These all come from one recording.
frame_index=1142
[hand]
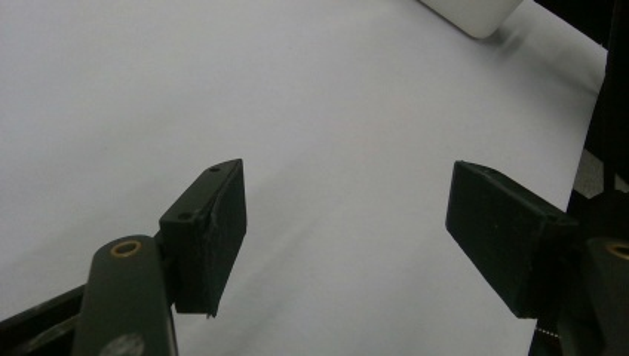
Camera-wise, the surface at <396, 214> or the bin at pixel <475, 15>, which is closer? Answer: the surface at <396, 214>
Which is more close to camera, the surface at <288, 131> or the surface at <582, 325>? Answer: the surface at <582, 325>
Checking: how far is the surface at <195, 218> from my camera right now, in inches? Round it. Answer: ~3 in
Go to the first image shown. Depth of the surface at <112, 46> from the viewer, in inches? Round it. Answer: ~8 in
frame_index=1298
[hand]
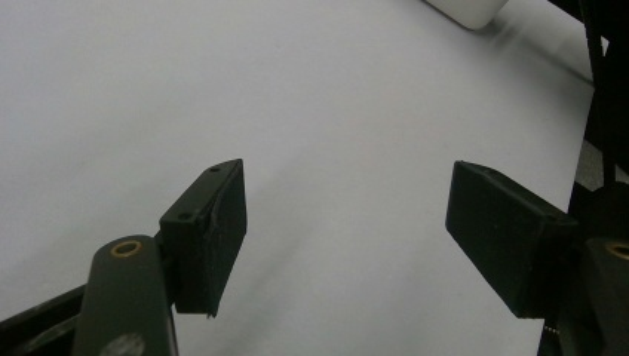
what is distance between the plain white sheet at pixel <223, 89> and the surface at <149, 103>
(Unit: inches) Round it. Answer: ~2 in
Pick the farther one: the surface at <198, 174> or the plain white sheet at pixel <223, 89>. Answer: the plain white sheet at pixel <223, 89>
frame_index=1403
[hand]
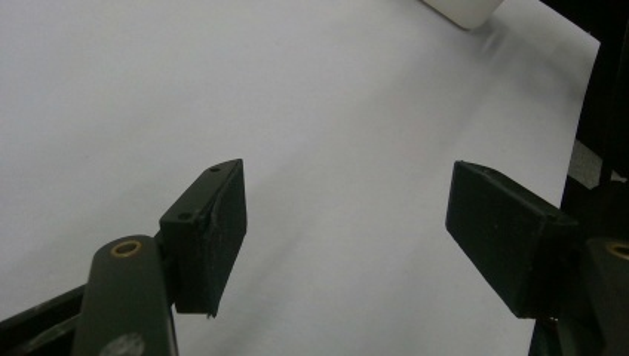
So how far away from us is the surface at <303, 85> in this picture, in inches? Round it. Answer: ~9 in
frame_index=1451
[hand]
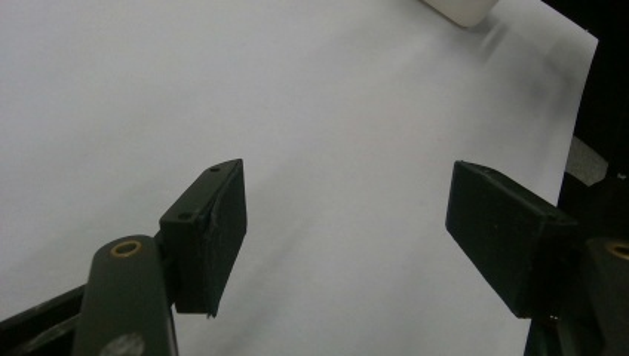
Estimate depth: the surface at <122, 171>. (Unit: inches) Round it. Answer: ~7 in
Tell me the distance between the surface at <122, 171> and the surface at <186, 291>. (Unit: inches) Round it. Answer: ~5 in
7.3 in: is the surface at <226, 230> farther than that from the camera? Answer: no
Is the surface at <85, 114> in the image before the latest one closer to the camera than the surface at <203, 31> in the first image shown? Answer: yes
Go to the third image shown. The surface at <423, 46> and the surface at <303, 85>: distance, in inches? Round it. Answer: ~6 in
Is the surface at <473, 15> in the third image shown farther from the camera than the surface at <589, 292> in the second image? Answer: yes
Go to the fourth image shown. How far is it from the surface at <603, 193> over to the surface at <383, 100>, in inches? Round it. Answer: ~9 in
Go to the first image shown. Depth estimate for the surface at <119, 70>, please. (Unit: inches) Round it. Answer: ~8 in
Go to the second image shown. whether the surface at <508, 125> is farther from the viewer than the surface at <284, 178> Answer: yes
